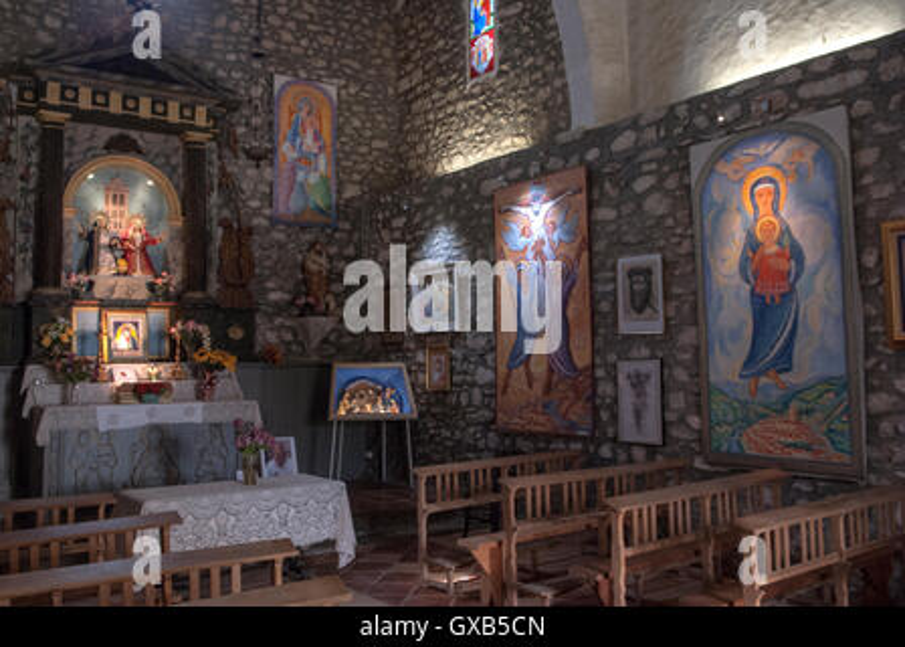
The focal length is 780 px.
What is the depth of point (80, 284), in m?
8.39
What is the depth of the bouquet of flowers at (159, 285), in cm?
885.9
